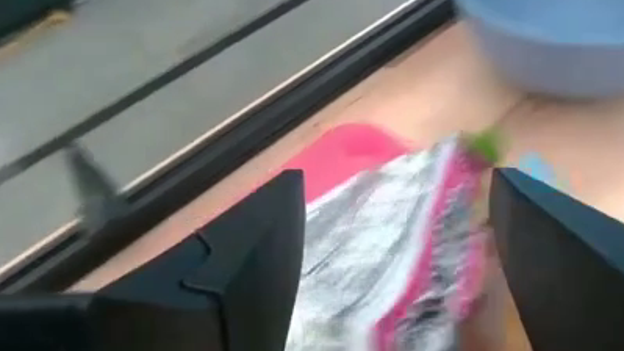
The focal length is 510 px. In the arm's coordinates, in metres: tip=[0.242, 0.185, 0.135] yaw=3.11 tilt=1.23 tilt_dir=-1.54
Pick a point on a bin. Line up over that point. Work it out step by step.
Bin: pixel (584, 5)
Going straight down, the gripper lands: below the picture
Error right in the picture ~ 0.130 m
Error up in the picture ~ 0.248 m
Picture right, in the arm's axes = (cos(yaw), sin(yaw)) = (cos(3.11), sin(3.11)) = (-1.000, 0.032)
Picture up, in the arm's axes = (-sin(yaw), cos(yaw)) = (-0.032, -1.000)
Move = error right * picture right + error up * picture up = 0.130 * (-1.000, 0.032) + 0.248 * (-0.032, -1.000) = (-0.138, -0.244) m
Goal = tip + move = (0.242, 0.185) + (-0.138, -0.244) = (0.104, -0.059) m
Distance to move = sqrt((-0.138)**2 + (-0.244)**2) = 0.280 m
Already lined up (within 0.02 m)? 0.280 >= 0.02, so no
